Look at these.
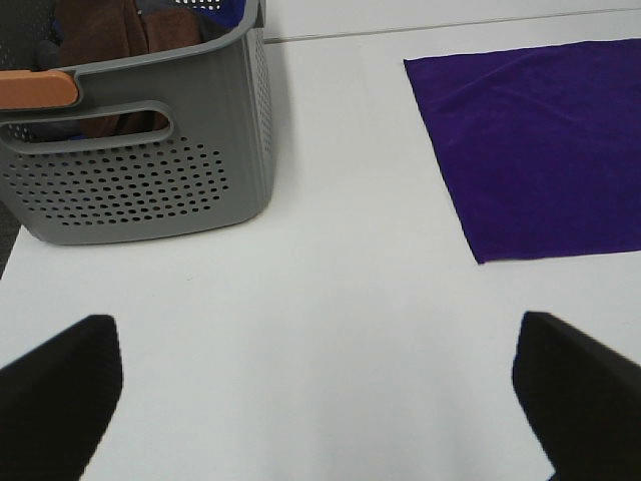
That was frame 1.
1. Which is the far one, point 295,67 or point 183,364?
point 295,67
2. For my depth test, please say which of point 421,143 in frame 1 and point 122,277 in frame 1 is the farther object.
point 421,143 in frame 1
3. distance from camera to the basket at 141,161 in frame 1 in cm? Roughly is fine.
~39 cm
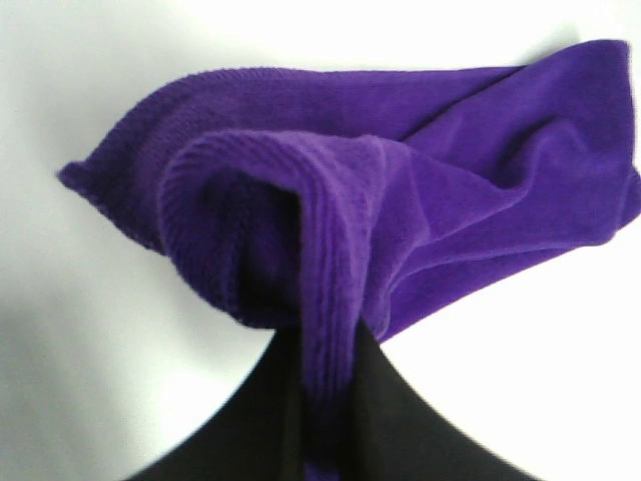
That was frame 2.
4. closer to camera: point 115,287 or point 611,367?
point 115,287
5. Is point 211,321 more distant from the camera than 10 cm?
yep
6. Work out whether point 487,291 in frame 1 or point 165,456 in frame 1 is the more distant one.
point 487,291 in frame 1
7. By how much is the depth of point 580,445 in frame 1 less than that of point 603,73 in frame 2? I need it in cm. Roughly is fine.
18 cm
